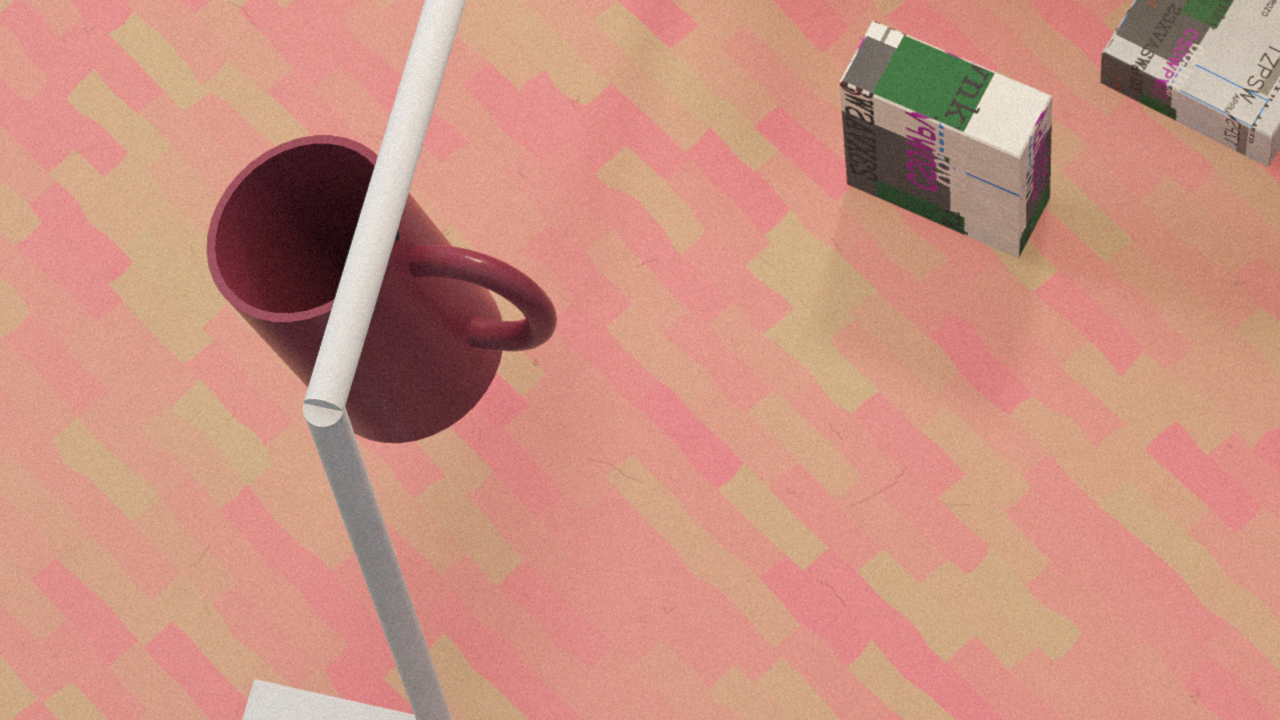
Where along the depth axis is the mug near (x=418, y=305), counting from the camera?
1.48 m
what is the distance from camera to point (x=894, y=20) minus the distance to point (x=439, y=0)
0.39 m
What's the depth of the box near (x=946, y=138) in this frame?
1.73 m
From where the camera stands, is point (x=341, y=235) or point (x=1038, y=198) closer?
Point (x=341, y=235)
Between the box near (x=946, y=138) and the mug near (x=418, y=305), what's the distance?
0.32 m
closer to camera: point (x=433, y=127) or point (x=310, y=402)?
Point (x=310, y=402)
